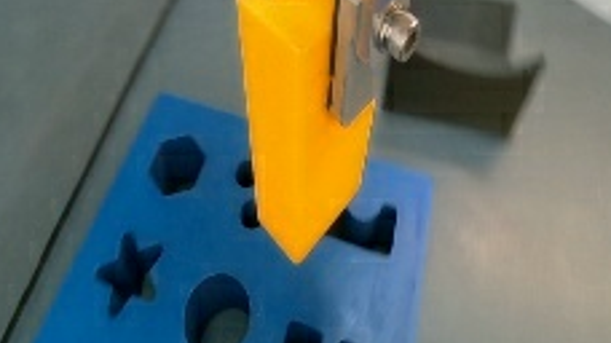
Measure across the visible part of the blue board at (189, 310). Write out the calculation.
Actual span ≈ 23.2 cm
Opposite edges: (60, 295), (414, 336)
Apparent span = √((414 − 60)² + (336 − 295)²) = 356 px
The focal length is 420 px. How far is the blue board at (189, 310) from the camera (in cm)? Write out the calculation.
Depth = focal length × actual span / apparent span = 420 × 23.2 / 356 = 27.4 cm
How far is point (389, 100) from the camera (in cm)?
39.3
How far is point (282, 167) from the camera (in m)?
0.159
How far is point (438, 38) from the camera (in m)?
0.432
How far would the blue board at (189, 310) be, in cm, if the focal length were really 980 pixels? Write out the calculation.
Depth = focal length × actual span / apparent span = 980 × 23.2 / 356 = 63.9 cm
